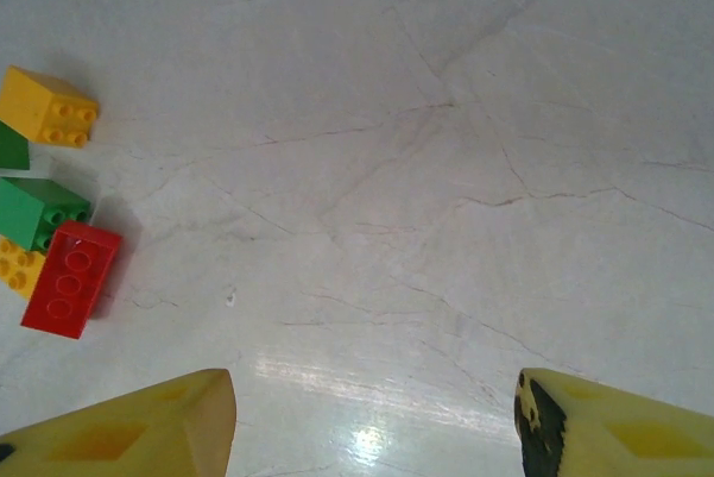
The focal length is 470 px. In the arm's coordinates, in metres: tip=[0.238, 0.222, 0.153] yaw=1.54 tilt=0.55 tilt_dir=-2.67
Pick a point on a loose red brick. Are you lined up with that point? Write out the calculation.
Loose red brick: at (71, 277)
Where the gripper would land: (453, 293)
Gap right in the image ≈ -0.216 m
Gap up in the image ≈ 0.004 m
Image right, in the arm's axes = (cos(yaw), sin(yaw)) = (cos(1.54), sin(1.54)) = (0.031, 1.000)
Image up, in the arm's axes = (-sin(yaw), cos(yaw)) = (-1.000, 0.031)
Move = gap right · image right + gap up · image up = -0.216 · (0.031, 1.000) + 0.004 · (-1.000, 0.031) = (-0.011, -0.216) m
Target = tip + move = (0.238, 0.222) + (-0.011, -0.216) = (0.227, 0.006) m
Distance to move = √((-0.011)² + (-0.216)²) = 0.216 m
Lined up (within 0.02 m)? 0.216 ≥ 0.02, so no
